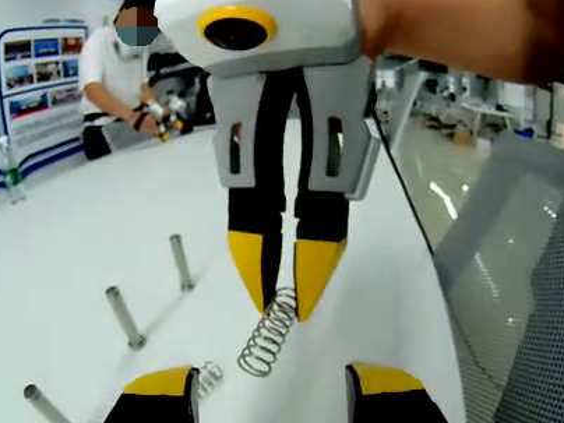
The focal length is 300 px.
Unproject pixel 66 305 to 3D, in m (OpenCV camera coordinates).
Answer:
(-0.232, 0.098, 0.246)

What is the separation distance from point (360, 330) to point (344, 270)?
0.084m

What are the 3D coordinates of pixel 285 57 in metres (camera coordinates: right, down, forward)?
(0.002, -0.065, 0.113)

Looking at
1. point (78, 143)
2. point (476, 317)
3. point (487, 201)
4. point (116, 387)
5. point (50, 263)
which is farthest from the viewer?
point (78, 143)

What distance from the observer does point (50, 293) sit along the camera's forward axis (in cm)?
26.1

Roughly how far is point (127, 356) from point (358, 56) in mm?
253

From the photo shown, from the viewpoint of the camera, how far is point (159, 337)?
0.215 meters

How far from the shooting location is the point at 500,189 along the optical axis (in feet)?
0.770

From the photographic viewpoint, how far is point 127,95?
4.143ft

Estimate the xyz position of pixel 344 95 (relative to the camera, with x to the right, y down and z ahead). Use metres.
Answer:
(0.027, -0.051, 0.121)

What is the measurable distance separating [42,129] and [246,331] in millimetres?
2326

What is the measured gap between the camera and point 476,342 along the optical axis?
0.663ft

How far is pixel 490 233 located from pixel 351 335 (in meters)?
0.173

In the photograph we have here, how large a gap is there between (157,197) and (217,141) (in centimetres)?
44.2

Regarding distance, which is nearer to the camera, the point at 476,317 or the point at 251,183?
the point at 251,183

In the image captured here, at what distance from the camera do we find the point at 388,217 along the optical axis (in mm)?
399

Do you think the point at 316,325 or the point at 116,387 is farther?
the point at 316,325

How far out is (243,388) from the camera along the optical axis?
0.561 feet

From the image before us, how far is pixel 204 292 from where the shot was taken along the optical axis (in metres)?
0.269

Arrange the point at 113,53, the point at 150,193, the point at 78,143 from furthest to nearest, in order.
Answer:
the point at 78,143 → the point at 113,53 → the point at 150,193

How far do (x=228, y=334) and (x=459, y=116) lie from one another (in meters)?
5.382

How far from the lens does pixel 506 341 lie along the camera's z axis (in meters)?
0.177

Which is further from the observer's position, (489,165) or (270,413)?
(489,165)
